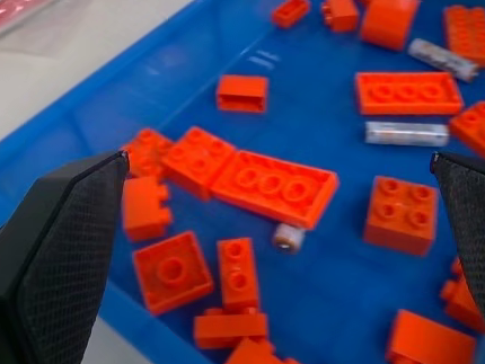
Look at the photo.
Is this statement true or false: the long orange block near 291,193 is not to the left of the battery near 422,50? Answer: False
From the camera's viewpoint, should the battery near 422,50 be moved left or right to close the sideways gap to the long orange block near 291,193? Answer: Left
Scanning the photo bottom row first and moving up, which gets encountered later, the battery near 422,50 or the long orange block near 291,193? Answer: The battery
